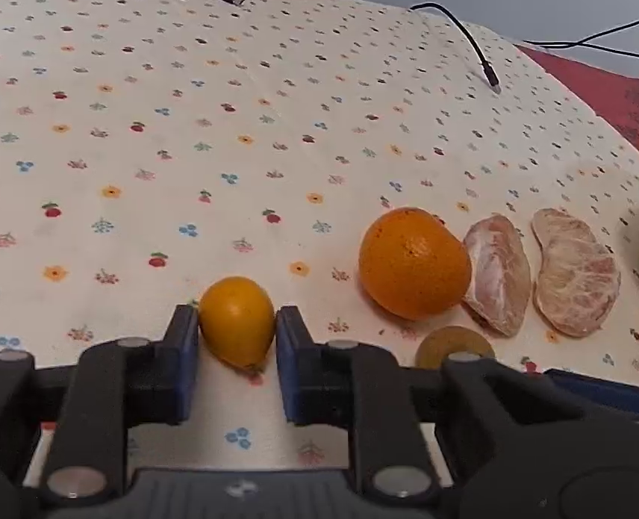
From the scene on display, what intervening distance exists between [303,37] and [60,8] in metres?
0.18

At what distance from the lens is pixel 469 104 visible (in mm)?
402

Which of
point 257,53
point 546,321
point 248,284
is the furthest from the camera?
point 257,53

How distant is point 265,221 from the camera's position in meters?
0.23

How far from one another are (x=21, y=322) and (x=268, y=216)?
0.362 feet

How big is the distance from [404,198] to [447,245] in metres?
0.08

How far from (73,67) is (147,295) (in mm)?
164

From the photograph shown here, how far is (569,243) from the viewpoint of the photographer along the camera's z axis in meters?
0.27

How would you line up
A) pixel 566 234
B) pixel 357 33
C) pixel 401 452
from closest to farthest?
pixel 401 452, pixel 566 234, pixel 357 33

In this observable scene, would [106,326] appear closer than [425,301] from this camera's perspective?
Yes

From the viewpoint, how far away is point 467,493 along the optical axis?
63mm

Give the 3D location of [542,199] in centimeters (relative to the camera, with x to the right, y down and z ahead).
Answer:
(14.1, -3.4, 32.9)

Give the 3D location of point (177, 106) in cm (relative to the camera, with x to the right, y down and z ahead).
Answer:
(-7.2, -7.8, 26.9)

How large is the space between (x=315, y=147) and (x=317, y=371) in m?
0.19

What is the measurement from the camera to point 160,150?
237mm

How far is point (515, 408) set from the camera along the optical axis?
9.3cm

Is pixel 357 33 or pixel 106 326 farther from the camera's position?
pixel 357 33

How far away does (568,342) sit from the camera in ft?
0.77

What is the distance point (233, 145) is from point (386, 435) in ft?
0.67

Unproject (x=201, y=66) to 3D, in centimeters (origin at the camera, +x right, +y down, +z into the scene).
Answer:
(-6.9, -11.5, 31.2)

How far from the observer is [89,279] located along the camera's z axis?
0.568ft

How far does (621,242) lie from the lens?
1.072ft

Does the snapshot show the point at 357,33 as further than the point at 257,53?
Yes
